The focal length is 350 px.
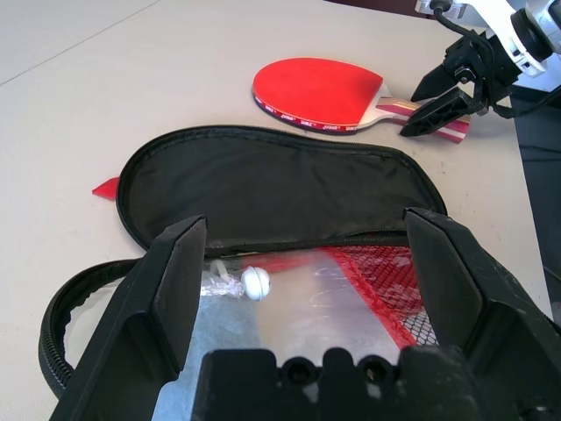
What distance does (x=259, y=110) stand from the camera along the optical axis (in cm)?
39.9

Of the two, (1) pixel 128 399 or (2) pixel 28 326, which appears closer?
(1) pixel 128 399

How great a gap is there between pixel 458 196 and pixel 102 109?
376 millimetres

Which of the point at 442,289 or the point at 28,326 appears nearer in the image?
the point at 442,289

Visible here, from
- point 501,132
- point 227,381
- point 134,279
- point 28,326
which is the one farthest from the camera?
point 501,132

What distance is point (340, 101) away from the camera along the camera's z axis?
40.8cm

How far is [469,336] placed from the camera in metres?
0.079

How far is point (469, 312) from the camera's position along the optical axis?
78 mm

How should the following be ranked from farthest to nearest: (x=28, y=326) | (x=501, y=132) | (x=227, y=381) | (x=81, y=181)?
(x=501, y=132), (x=81, y=181), (x=28, y=326), (x=227, y=381)

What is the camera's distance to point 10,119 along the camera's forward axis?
34.2 cm

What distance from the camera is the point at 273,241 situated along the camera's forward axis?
26.7 centimetres

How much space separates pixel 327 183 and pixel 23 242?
0.801 ft

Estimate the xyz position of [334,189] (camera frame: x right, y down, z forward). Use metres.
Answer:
(0.048, -0.021, 0.311)

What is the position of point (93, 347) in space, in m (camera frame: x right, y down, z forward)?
(-0.037, 0.027, 0.068)

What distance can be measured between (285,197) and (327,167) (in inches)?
2.34

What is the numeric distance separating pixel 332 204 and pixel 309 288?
0.082m

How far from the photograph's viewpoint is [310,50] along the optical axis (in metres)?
0.523

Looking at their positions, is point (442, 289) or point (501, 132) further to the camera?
point (501, 132)

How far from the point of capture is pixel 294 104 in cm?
39.6

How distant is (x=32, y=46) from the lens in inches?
17.60

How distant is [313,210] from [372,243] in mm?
56

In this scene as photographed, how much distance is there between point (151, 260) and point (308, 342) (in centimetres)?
15.8

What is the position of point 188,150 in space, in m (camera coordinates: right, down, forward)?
(-0.087, -0.059, 0.328)
